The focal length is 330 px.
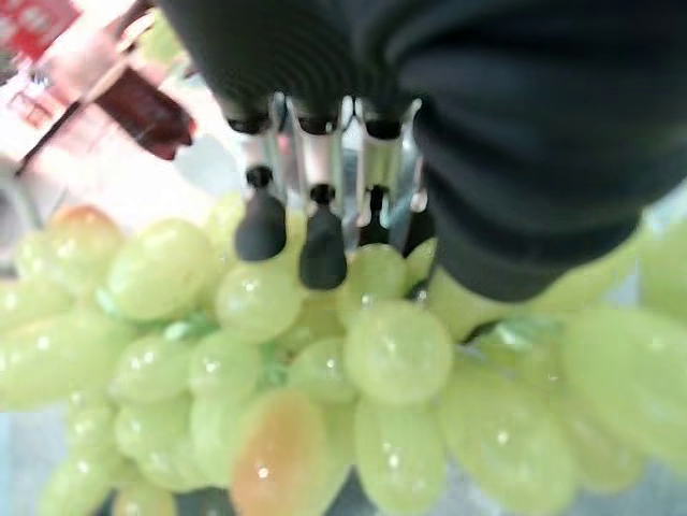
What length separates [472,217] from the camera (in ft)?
0.201

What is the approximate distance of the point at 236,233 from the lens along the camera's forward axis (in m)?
0.103

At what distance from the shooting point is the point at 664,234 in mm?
95

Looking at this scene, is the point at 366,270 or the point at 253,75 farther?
the point at 366,270

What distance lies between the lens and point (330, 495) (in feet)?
0.301

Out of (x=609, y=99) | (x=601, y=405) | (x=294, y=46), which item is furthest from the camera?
(x=601, y=405)

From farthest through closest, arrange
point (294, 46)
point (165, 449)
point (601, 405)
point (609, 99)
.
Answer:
point (165, 449), point (601, 405), point (294, 46), point (609, 99)

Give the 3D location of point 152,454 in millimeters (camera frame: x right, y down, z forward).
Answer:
(-65, 59, 111)

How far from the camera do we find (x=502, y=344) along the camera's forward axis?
10.7 cm

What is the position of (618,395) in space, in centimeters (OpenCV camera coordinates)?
(6.3, 2.8, 7.9)

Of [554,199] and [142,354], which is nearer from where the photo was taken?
[554,199]

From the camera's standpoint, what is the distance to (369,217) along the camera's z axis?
0.128 metres

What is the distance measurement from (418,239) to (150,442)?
116mm

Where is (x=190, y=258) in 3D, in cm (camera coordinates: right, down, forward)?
(-4.9, -0.5, 10.3)

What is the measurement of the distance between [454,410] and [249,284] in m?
0.069

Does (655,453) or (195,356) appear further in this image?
(195,356)

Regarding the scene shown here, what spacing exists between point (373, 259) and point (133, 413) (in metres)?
0.095

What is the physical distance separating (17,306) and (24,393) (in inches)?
1.17

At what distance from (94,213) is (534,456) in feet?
0.492

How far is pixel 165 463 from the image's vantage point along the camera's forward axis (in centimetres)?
11.2

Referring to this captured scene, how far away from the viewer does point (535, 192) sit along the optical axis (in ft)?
0.168

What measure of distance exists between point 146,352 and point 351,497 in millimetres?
88

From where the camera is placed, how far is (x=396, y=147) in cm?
11.1
